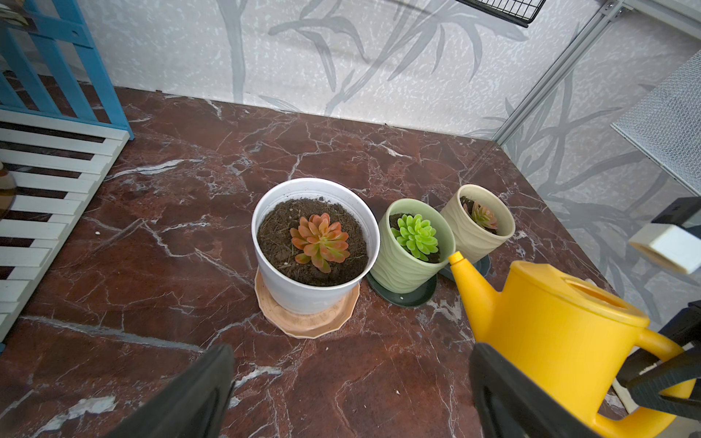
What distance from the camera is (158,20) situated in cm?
40.7

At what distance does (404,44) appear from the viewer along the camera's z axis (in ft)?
1.78

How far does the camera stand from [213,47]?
455 millimetres

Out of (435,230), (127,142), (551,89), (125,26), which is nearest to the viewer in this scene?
(435,230)

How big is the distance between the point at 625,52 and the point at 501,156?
0.31 m

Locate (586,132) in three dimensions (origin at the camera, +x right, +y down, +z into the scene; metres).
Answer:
(0.622, -0.209, 0.639)

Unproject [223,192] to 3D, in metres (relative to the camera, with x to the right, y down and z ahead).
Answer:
(-0.192, -0.037, 0.378)

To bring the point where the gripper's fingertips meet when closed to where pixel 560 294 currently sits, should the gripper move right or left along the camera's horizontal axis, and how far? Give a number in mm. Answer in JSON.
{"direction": "right", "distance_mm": 167}

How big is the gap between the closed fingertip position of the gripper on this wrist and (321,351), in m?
0.23

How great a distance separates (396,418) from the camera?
11.04 inches

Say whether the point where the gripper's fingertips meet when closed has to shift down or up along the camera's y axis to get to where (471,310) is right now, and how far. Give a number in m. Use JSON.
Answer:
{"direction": "down", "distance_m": 0.043}

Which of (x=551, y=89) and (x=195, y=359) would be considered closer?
(x=195, y=359)

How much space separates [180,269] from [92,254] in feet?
0.30

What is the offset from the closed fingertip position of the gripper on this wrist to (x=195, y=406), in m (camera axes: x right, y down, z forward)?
(-0.046, 0.003, -0.021)

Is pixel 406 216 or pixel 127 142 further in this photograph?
pixel 127 142

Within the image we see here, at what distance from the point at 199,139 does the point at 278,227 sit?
0.28m

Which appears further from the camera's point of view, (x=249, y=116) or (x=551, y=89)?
(x=551, y=89)

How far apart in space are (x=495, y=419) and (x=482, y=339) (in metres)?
0.20

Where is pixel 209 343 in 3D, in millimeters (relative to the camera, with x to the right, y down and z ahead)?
(-151, 128, 266)

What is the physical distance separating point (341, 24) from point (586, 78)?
649 millimetres

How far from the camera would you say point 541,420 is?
6.0 centimetres

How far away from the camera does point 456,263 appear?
0.916 feet

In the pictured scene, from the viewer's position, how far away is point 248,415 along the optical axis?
24.3cm

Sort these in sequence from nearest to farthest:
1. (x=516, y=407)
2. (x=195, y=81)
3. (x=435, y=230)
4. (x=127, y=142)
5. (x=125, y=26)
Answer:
(x=516, y=407)
(x=435, y=230)
(x=127, y=142)
(x=125, y=26)
(x=195, y=81)

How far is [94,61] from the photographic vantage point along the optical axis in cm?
29.5

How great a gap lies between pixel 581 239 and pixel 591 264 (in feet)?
0.35

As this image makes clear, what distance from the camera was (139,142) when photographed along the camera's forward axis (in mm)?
383
